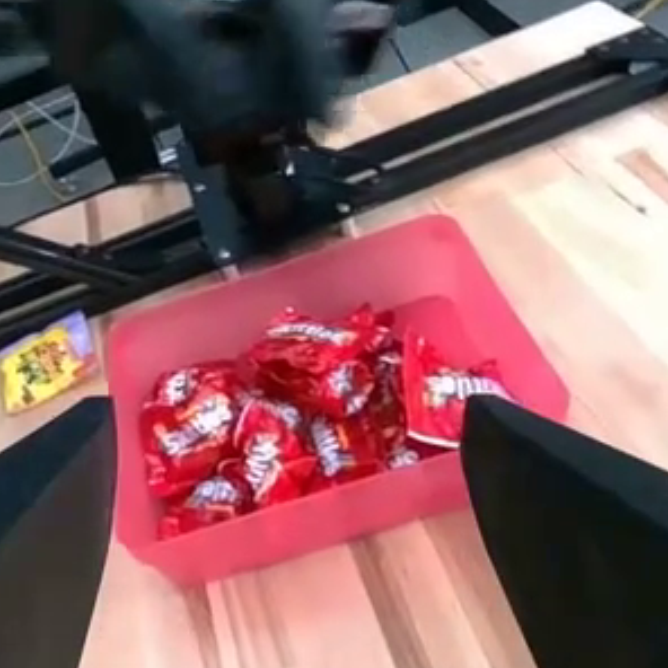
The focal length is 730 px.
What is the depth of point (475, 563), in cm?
39.9
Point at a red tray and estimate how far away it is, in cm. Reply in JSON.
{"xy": [409, 267], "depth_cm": 52.1}
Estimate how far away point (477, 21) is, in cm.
249.2
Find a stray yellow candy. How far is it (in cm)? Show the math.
Location: (48, 364)
Edges: (3, 385), (92, 340)
Size in pixels = sqrt((92 - 3)^2 + (385 - 340)^2) = 100 px
True size: about 8.1 cm
Distance from the camera = focal length * true size / size in pixels = 730 * 8.1 / 100 = 59.1 cm
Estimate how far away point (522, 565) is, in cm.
8.8
